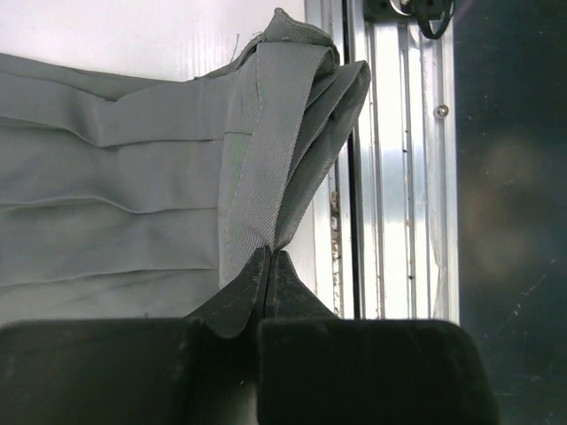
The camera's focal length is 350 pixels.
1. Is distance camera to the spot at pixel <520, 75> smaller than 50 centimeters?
yep
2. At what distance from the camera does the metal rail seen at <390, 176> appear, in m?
about 0.313 meters
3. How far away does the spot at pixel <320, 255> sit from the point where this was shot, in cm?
about 31.9 centimeters
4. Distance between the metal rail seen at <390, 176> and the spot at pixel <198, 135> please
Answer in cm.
about 17.1 centimeters
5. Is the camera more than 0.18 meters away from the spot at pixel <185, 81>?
yep
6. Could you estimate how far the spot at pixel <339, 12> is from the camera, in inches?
about 12.1 inches
